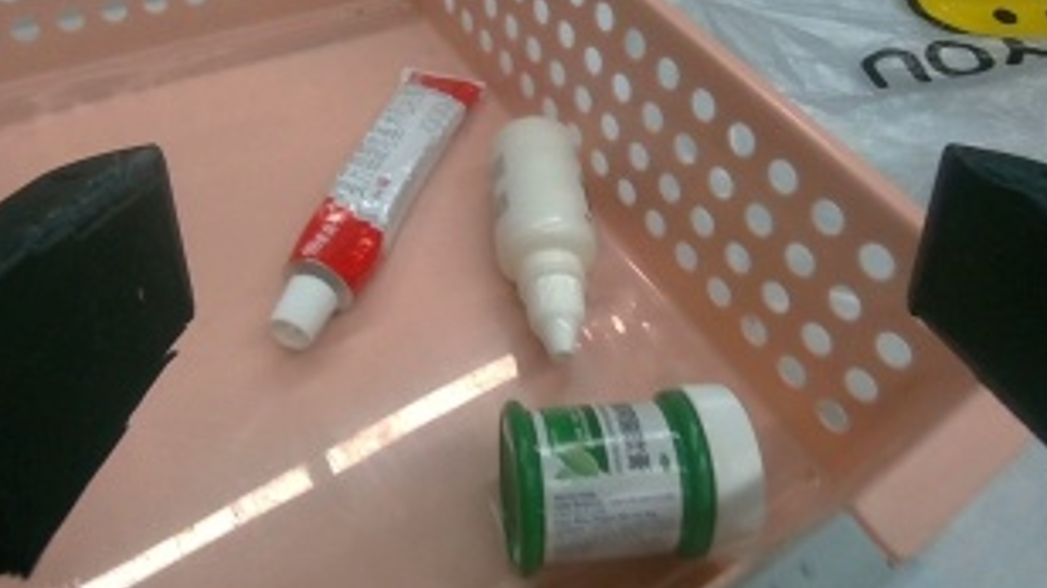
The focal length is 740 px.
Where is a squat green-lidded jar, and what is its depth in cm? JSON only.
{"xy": [627, 477], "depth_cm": 16.0}
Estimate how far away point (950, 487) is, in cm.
11.8
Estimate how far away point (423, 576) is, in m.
0.176
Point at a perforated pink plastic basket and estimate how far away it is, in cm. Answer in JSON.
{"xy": [746, 168], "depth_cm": 19.3}
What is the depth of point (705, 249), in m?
0.216
